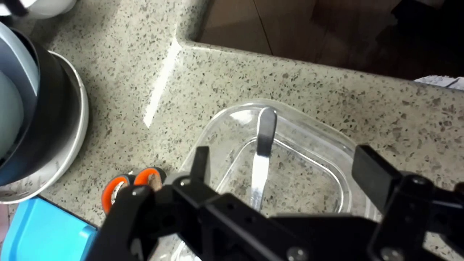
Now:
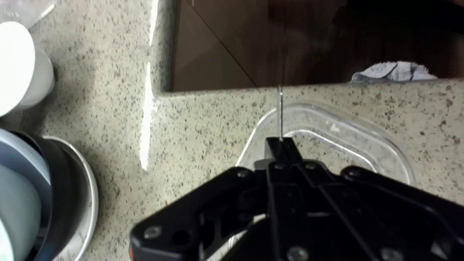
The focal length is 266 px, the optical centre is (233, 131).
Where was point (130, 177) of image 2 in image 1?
[127, 119]
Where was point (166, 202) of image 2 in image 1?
[157, 155]
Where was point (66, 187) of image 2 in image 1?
[54, 107]
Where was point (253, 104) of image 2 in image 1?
[285, 75]
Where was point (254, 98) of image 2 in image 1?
[288, 68]
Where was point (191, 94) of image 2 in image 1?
[218, 48]
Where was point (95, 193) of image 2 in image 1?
[84, 125]
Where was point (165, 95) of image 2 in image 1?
[189, 42]
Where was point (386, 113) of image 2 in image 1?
[440, 123]
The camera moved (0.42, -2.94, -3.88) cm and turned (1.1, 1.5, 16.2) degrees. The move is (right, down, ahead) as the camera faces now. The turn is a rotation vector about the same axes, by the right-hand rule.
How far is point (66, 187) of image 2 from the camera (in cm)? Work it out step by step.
In image 1: (54, 107)
Lens distortion: small
Without the rotation = (54, 107) rotated by (-1.1, -1.5, -16.2) degrees = (45, 164)
Shift in y = 164 - 187 = -23 px
Pixels from centre = 164 - 131 = 33 px
Depth = (focal length · move down - pixels from centre · move ahead) / shift = (266 · (-2.94) - 33 · (-3.88)) / (-23) = (-782.04 - (-128.04)) / (-23) = -654 / (-23) = 28.4 cm
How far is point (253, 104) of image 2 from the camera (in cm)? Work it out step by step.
In image 1: (285, 75)
Lens distortion: small
Without the rotation = (285, 75) rotated by (-1.1, -1.5, -16.2) degrees = (261, 69)
Shift in y = 69 - 104 = -35 px
Pixels from centre = 69 - 131 = -62 px
Depth = (focal length · move down - pixels from centre · move ahead) / shift = (266 · (-2.94) - (-62) · (-3.88)) / (-35) = (-782.04 - 240.56) / (-35) = -1022.6 / (-35) = 29.2 cm
